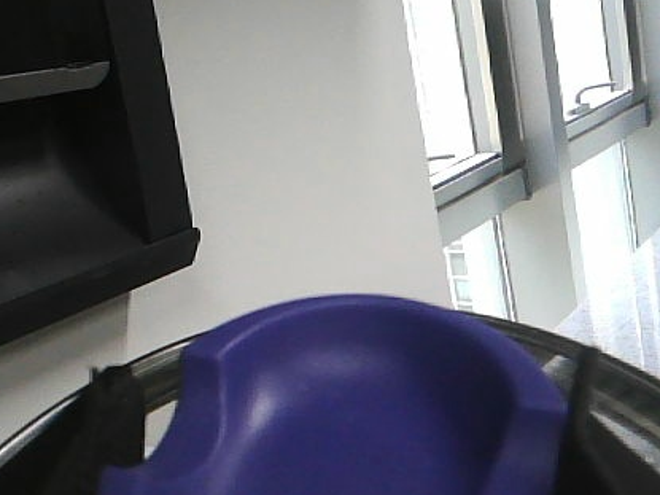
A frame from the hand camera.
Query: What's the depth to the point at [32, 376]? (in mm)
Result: Approx. 477 mm
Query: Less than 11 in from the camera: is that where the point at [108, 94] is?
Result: No
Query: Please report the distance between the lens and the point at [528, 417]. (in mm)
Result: Approx. 103 mm
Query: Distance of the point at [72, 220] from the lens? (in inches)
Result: Approx. 17.3 in
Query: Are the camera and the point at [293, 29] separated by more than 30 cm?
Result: Yes
